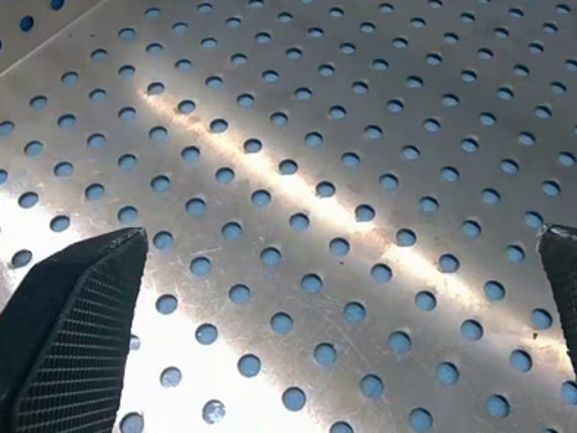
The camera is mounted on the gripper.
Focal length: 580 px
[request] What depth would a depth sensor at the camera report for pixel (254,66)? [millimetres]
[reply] 249 mm
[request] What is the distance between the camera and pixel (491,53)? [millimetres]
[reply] 260 mm
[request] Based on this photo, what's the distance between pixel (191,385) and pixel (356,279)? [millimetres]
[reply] 64 mm
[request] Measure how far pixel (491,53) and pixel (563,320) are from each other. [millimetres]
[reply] 191 mm
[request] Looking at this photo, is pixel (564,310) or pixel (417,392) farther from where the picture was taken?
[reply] pixel (417,392)
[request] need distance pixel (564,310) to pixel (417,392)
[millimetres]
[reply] 94 mm
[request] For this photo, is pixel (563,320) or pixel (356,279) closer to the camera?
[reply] pixel (563,320)
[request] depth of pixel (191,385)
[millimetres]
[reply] 181 mm
